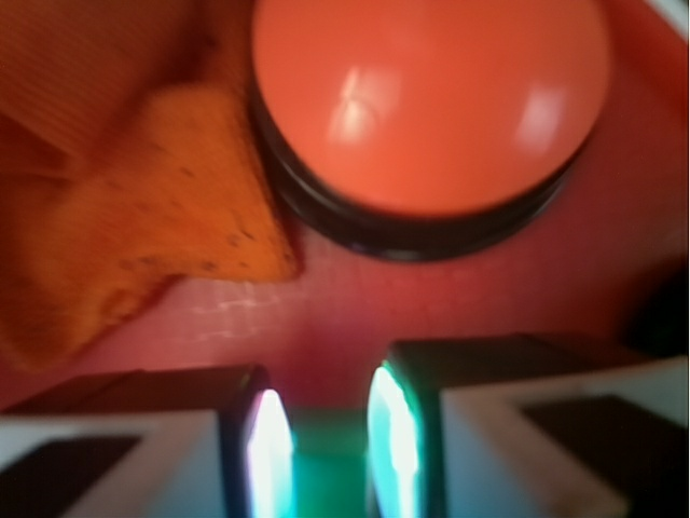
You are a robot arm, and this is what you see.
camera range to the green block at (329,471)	9 centimeters
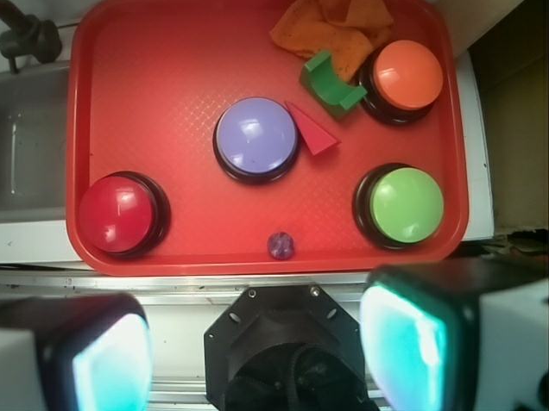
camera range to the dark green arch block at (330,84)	29 centimeters
